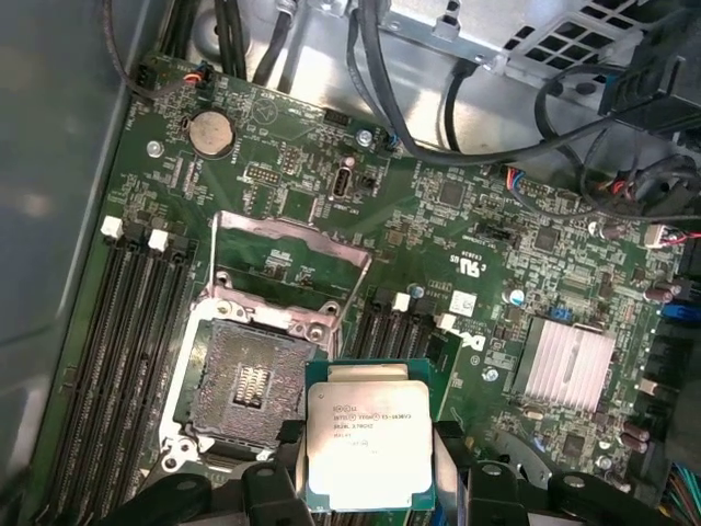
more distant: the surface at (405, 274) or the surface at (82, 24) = surface at (405, 274)
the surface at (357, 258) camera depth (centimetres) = 22.1
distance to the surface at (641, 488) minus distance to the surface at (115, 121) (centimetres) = 4.2
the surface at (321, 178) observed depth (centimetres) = 21.7
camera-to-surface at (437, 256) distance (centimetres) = 22.7
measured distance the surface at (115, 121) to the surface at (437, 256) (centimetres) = 16.8
